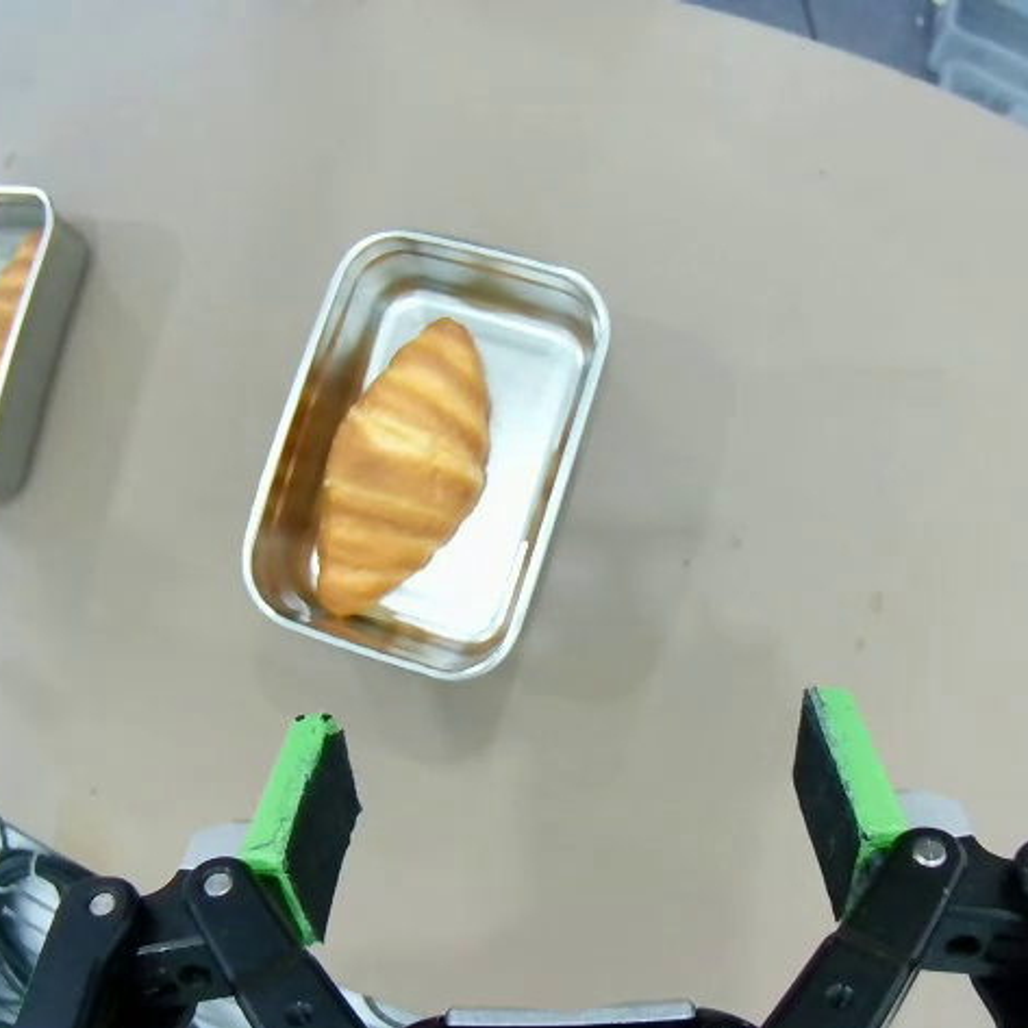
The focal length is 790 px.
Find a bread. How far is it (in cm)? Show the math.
Location: (407, 457)
Edge pixels: (318, 583), (481, 365)
Size in the image = √((481 - 318)² + (583 - 365)²) = 272 px
True size ≈ 12.6 cm
Distance = focal length · true size / size in the image = 790 · 12.6 / 272 = 36.6 cm
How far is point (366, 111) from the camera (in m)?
0.39
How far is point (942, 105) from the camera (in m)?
0.38
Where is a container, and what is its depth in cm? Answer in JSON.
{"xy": [450, 624], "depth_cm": 38.0}
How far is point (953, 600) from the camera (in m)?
0.37
